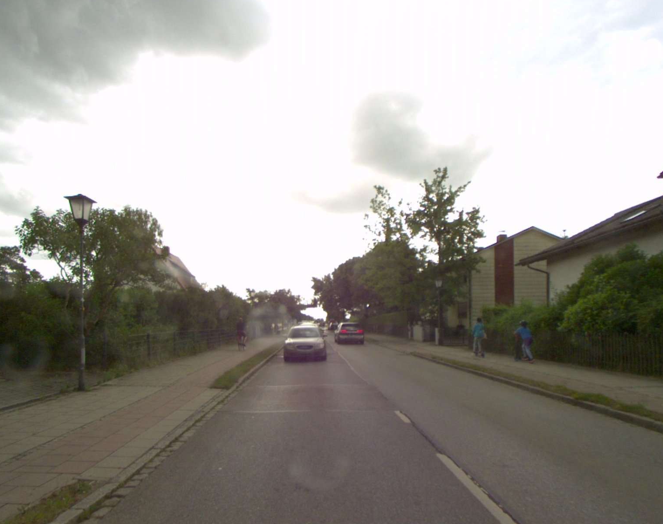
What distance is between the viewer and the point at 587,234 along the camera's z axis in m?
20.1

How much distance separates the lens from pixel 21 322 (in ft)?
35.7

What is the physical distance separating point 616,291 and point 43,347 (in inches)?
665

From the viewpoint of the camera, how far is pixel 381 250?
30618 mm

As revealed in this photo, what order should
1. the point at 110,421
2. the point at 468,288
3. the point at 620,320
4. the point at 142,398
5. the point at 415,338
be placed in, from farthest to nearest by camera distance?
the point at 468,288
the point at 415,338
the point at 620,320
the point at 142,398
the point at 110,421

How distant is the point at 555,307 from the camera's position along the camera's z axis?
14815mm

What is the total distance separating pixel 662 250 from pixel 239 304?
22252 millimetres

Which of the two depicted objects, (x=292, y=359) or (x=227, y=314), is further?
(x=227, y=314)

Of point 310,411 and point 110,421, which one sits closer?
point 110,421

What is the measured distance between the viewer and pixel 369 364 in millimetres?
14810

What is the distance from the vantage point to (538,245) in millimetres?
32653

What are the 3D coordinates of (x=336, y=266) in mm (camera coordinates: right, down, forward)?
(645, 1250, 73925)

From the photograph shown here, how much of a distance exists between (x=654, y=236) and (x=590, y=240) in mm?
2148

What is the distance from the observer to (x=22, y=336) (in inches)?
388

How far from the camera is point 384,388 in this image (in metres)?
9.64

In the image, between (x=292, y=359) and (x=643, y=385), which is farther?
(x=292, y=359)

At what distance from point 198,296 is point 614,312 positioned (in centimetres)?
1881

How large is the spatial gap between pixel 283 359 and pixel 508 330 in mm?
9436

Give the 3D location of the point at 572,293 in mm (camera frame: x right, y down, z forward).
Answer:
(7809, 1125, 13542)

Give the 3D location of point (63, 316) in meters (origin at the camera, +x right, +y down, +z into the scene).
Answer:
(-8.22, 1.65, 11.49)

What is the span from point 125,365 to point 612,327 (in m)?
13.6

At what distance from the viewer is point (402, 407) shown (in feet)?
24.4

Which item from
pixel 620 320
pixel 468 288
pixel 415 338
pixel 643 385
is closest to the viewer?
pixel 643 385
